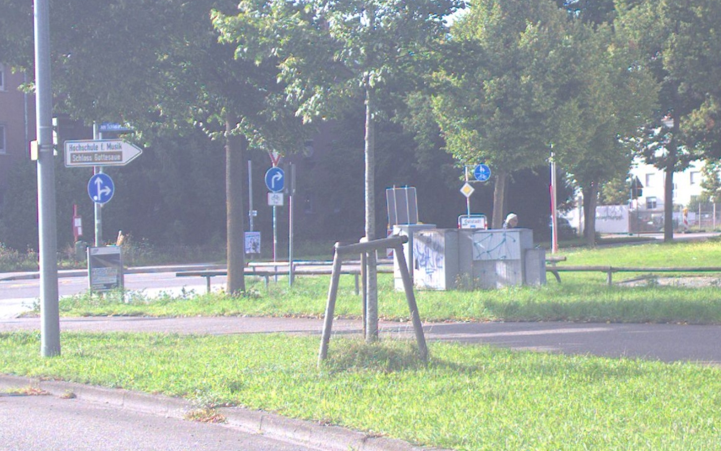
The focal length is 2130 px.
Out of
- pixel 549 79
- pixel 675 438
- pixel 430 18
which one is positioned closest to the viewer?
pixel 675 438

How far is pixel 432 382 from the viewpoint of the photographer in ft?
59.4

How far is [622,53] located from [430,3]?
60.6 m

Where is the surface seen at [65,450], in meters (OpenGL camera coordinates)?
(-1.99, -1.50, -14.39)

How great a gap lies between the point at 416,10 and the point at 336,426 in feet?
17.0

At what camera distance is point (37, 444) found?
14.9 metres

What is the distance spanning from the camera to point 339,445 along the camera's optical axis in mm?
14592

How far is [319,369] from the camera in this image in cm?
1931

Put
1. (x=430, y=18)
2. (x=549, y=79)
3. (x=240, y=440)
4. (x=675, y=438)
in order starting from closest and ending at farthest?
(x=675, y=438) → (x=240, y=440) → (x=430, y=18) → (x=549, y=79)

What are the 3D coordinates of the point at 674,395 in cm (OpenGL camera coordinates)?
(243, -131, -1643)

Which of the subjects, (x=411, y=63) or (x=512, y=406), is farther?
(x=411, y=63)

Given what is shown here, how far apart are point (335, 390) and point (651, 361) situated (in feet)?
12.6

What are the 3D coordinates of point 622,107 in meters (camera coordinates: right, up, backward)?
(9.50, 4.25, -77.07)

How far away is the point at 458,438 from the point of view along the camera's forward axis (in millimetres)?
13191

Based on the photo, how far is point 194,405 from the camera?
1751 cm

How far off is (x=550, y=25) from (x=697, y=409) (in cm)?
6048

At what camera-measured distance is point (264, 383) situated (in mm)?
17779

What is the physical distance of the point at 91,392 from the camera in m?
19.5

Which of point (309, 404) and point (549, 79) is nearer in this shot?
point (309, 404)

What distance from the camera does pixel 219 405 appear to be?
16.8 metres

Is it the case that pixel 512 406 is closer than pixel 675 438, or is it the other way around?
pixel 675 438

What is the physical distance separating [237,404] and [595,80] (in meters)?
61.0

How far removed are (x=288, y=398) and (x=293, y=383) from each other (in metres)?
1.20
